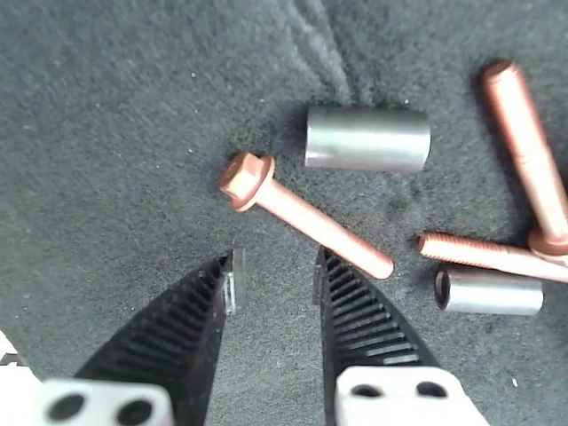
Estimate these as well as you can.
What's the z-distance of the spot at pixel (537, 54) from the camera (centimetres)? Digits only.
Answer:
11.1
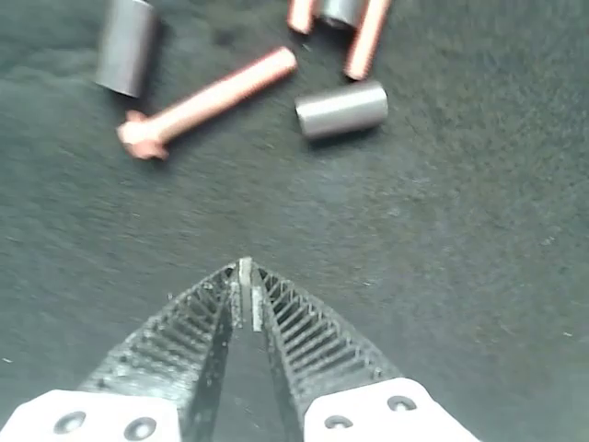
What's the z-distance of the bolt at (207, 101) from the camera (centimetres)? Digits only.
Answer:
17.5
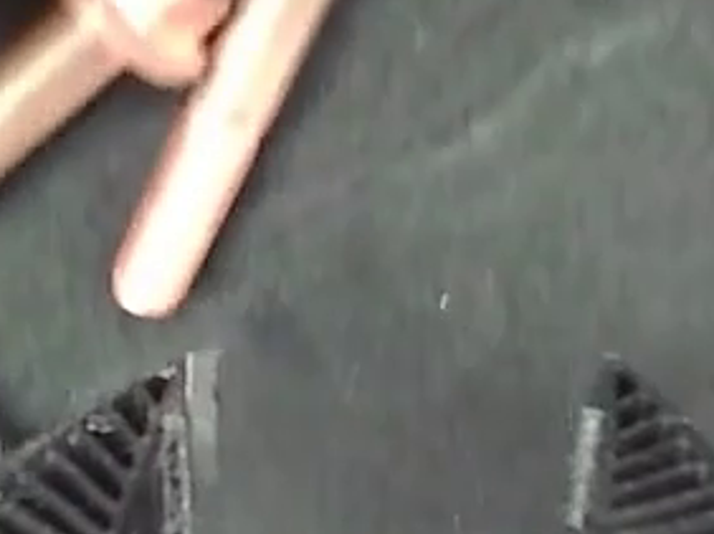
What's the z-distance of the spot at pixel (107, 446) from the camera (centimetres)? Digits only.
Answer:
11.2
